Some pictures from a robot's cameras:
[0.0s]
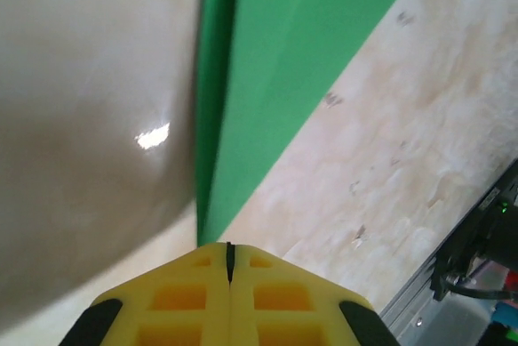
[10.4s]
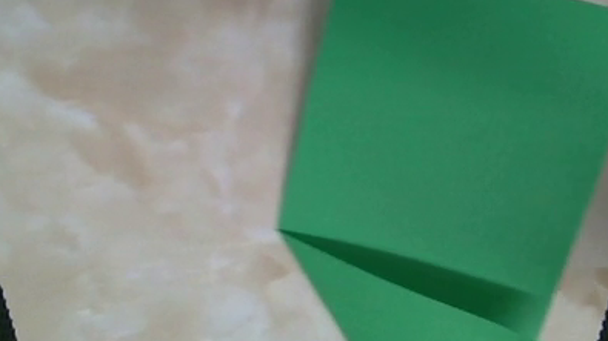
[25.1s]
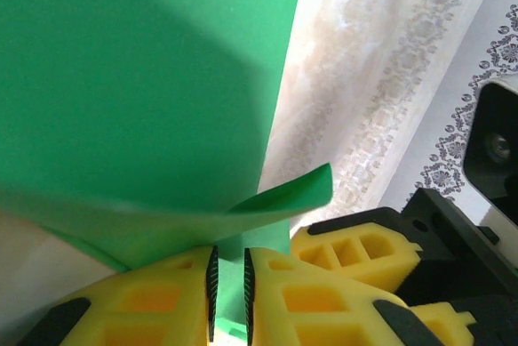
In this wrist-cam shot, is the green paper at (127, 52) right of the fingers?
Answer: No
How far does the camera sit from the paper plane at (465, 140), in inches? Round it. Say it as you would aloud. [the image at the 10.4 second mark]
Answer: Eight inches
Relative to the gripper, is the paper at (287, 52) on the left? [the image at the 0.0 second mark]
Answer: No
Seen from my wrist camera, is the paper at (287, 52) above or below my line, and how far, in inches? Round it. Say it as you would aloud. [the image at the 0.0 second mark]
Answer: Two inches up
